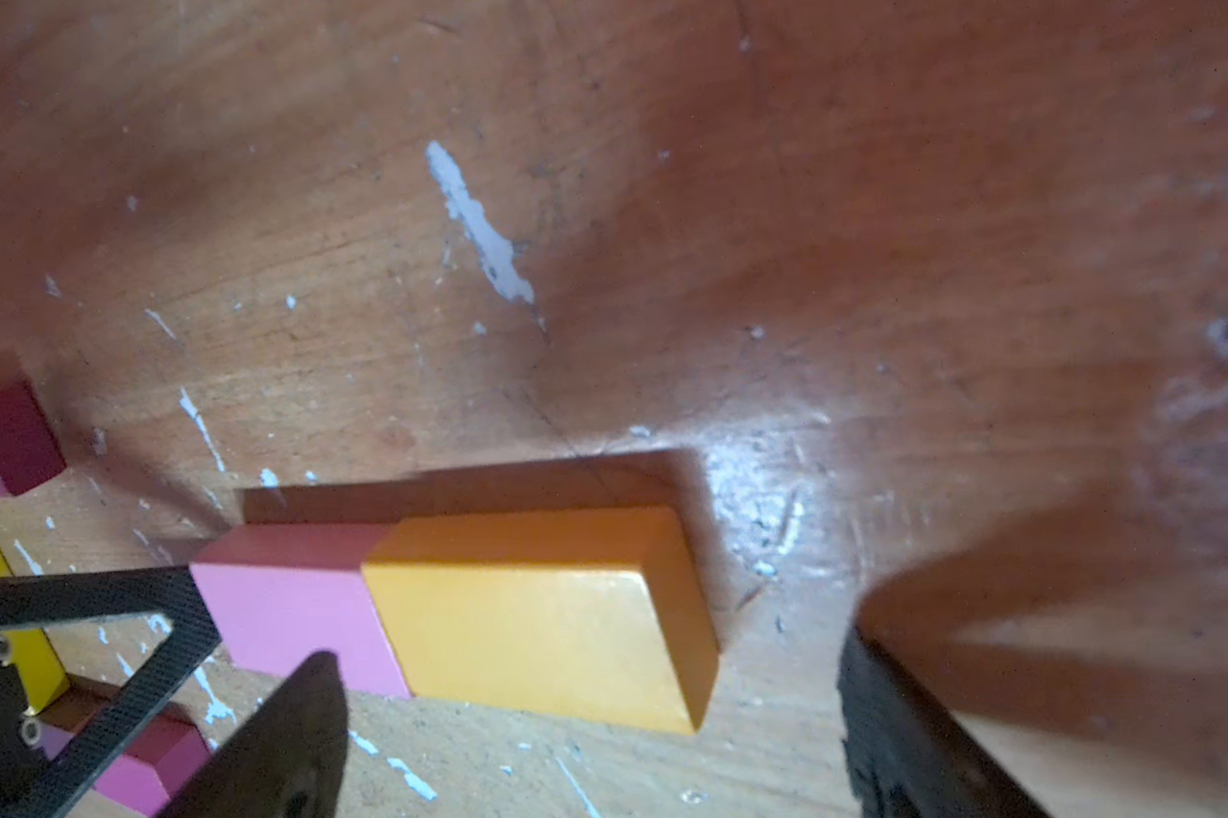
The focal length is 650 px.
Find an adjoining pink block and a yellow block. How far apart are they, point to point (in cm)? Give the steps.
Adjoining pink block: pixel (278, 579), depth ~ 13.3 cm
Yellow block: pixel (541, 611), depth ~ 10.3 cm
Gap in the image plane ~ 5.7 cm
Depth gap = 13.3 - 10.3 = 3.0 cm
Straight-line distance = sqrt(gap in the image plane**2 + depth gap**2) = sqrt(5.7**2 + 3.0**2) = 6.4 cm
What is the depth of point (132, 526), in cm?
20.0
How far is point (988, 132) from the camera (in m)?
0.072
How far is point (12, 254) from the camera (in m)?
0.179
